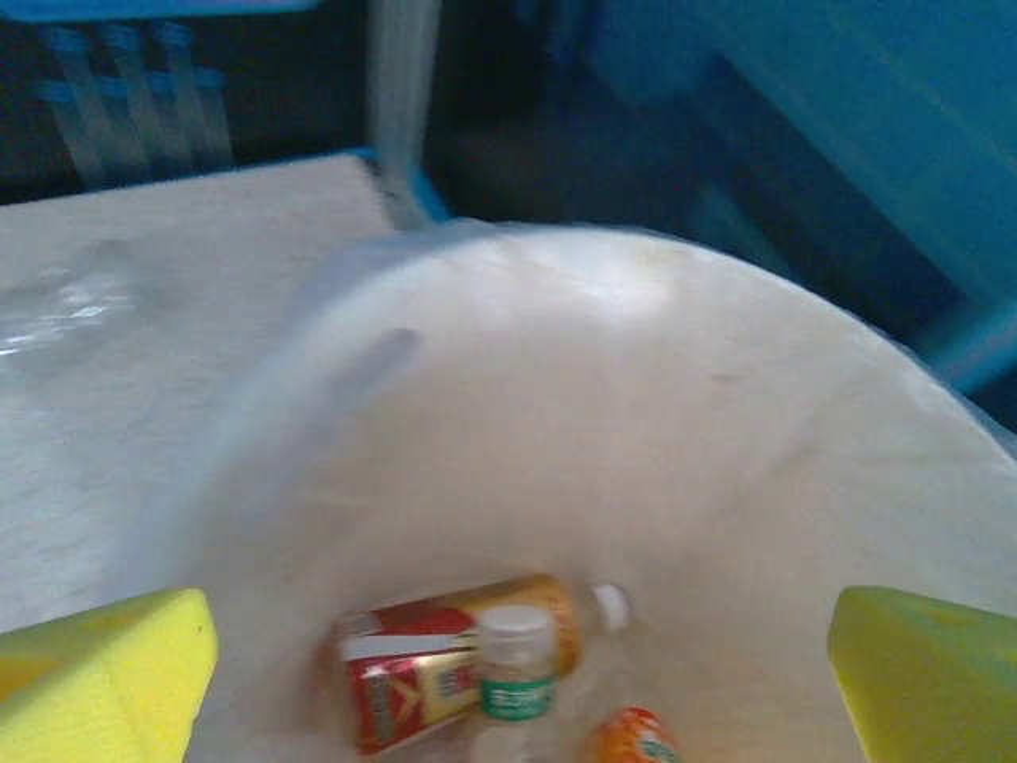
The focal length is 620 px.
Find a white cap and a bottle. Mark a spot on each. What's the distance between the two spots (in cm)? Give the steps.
White cap: at (517, 635), depth ≈ 33.1 cm
Bottle: at (514, 724), depth ≈ 32.4 cm
Gap in the image plane ≈ 4.4 cm
Depth gap = 33.1 − 32.4 = 0.7 cm
Total distance = √(gap in the image plane² + depth gap²) = √(4.4² + 0.7²) = 4.5 cm
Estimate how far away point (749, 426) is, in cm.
27.0
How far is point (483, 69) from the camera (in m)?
0.50
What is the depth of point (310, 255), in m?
0.56
